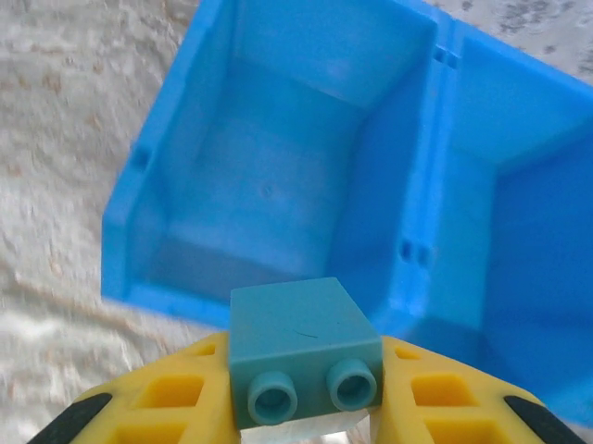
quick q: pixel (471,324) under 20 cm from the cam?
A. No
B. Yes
A. No
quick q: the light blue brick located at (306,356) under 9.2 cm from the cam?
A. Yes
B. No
A. Yes
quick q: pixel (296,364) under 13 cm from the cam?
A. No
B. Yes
B. Yes
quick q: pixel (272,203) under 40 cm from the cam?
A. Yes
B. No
A. Yes
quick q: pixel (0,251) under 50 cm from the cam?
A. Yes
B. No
A. Yes
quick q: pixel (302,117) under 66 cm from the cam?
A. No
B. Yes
B. Yes
